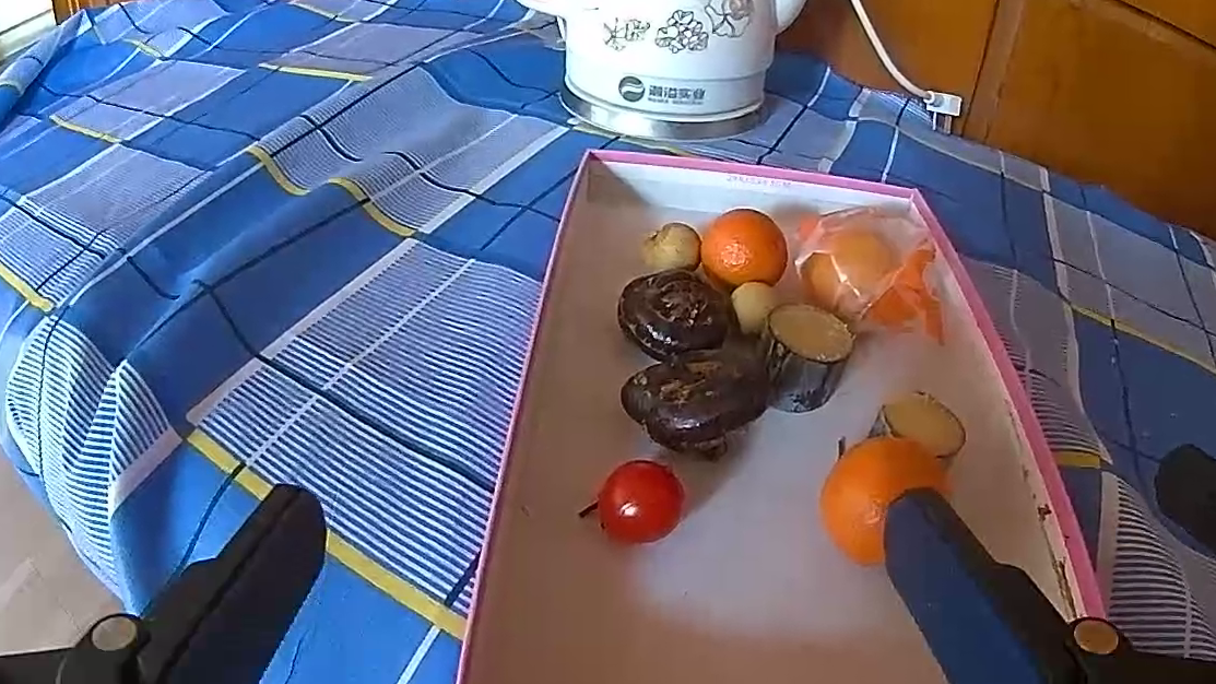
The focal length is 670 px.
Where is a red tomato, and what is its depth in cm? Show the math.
Location: (641, 494)
Edges: (598, 501), (683, 501)
Span in the image = 683 - 598 = 85 px
Physical span ≈ 2.6 cm
Depth = focal length * physical span / span in the image = 670 * 2.6 / 85 = 20.5 cm
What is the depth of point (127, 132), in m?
0.443
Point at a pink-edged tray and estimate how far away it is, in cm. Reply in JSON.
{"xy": [720, 667], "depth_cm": 17.0}
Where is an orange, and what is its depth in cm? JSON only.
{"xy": [878, 469], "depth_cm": 18.4}
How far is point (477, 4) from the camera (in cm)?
66.8
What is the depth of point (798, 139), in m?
0.457
